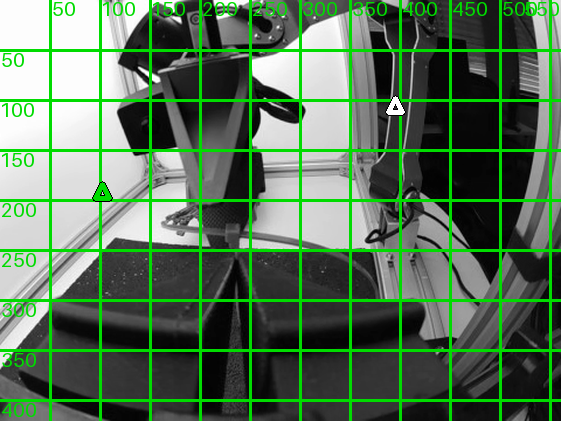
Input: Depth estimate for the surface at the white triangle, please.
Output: 33.2 cm
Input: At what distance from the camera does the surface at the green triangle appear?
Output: 66.2 cm
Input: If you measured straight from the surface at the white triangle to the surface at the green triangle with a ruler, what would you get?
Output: 77.7 cm
